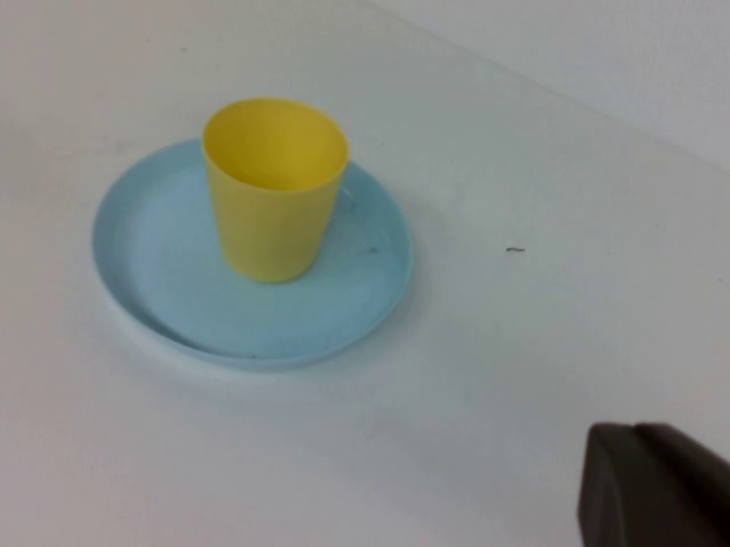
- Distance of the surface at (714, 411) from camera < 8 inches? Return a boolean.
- false
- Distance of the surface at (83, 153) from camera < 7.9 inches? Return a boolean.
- false
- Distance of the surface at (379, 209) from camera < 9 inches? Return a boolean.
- false
